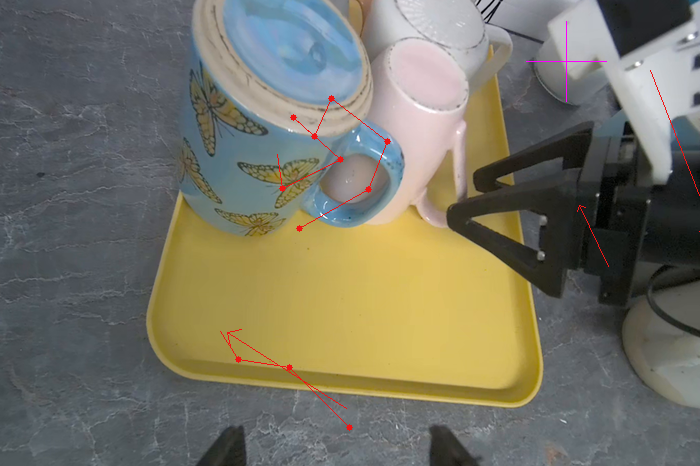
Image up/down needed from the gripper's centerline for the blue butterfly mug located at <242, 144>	Up
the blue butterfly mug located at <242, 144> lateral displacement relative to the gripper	39 millimeters left
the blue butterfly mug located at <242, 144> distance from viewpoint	148 millimeters
